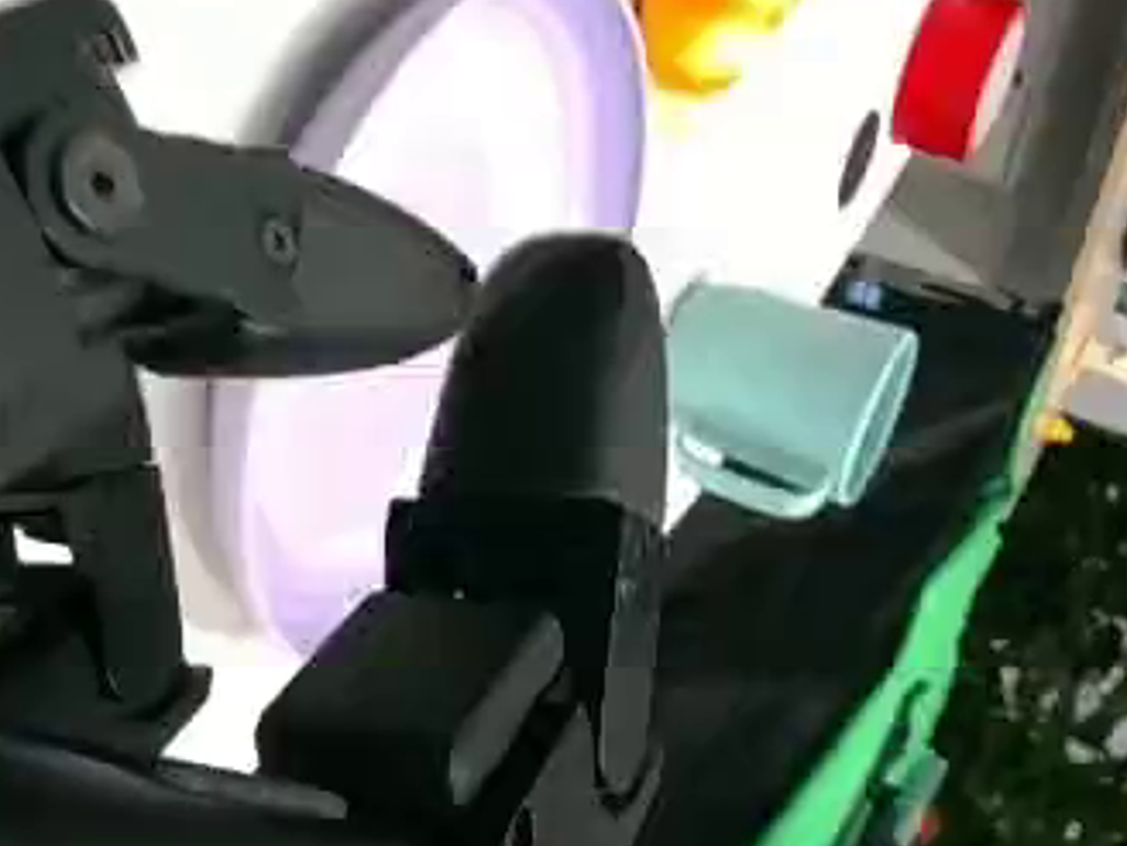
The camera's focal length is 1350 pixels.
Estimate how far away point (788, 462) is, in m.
0.57
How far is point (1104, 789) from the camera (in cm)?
456.8
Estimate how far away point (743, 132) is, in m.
0.58
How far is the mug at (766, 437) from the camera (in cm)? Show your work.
True span ≈ 9.3 cm
Endpoints: (748, 510), (801, 303)
Apparent span = √((801 - 748)² + (510 - 303)²) = 214 px
Depth = focal length · true span / apparent span = 1350 · 9.3 / 214 = 58.7 cm
